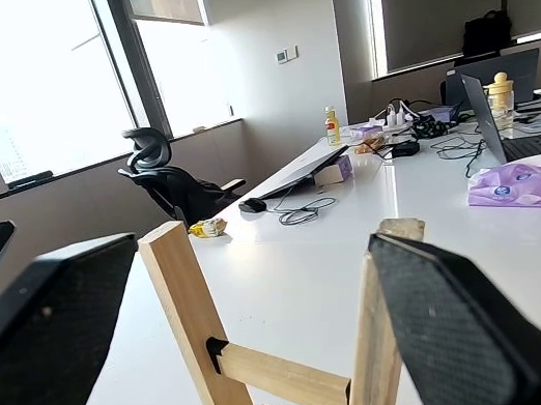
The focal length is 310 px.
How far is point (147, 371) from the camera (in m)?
0.370
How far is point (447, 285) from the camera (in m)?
0.065
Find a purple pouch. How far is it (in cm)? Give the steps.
Location: (516, 183)
Endpoints: (507, 164), (507, 206)
Span in the image = 206 - 164 = 42 px
True span ~ 6.1 cm
Depth = focal length * true span / span in the image = 310 * 6.1 / 42 = 45.0 cm
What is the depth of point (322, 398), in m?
0.147
